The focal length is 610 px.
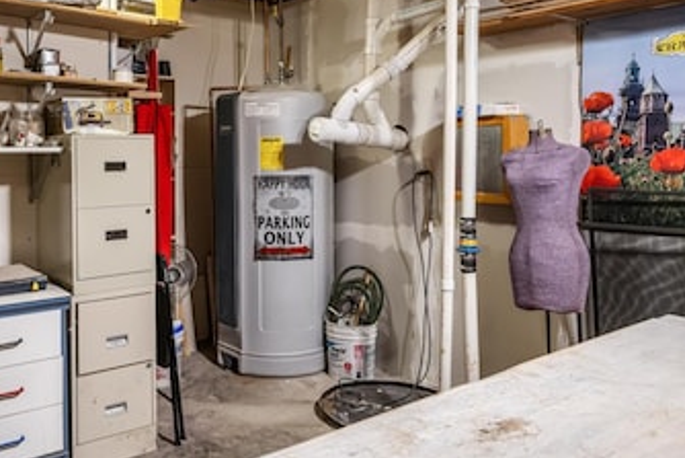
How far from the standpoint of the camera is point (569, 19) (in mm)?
2850

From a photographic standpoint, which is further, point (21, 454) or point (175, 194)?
point (175, 194)

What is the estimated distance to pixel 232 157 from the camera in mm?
3841

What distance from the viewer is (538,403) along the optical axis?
1.41m

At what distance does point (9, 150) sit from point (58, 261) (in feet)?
1.81

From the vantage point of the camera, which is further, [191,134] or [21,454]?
[191,134]

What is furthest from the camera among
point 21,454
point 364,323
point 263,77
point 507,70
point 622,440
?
point 263,77

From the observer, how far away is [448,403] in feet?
4.56

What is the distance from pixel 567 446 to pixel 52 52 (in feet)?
8.55

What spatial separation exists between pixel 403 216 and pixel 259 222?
89 cm

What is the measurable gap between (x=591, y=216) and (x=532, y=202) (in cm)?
36

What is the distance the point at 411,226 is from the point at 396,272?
0.32 meters

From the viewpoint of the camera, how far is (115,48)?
3.13 meters

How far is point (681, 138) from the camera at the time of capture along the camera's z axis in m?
2.59

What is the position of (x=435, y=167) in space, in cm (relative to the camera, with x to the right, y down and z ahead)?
(53, -37, 361)

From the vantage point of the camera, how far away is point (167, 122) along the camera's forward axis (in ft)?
12.6

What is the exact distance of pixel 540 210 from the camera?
260 cm

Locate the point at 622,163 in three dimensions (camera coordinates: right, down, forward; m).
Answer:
(1.21, -0.30, 2.78)

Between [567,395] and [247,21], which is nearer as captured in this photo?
[567,395]

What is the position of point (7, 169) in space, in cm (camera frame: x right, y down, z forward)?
(-166, -30, 290)

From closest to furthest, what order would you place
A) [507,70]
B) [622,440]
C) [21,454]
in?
1. [622,440]
2. [21,454]
3. [507,70]

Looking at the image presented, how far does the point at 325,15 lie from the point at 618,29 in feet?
6.92

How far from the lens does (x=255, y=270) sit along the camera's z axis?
3837mm
